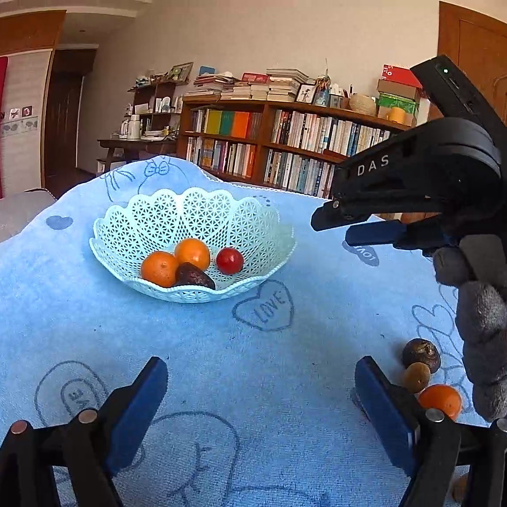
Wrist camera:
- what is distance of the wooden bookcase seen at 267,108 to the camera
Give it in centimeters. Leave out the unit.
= 132.2
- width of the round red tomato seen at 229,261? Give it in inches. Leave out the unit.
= 1.2
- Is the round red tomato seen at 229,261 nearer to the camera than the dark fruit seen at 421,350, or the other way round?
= dark fruit
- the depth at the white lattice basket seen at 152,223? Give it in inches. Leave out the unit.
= 12.8
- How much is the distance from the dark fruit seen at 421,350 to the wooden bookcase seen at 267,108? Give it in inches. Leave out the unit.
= 61.6
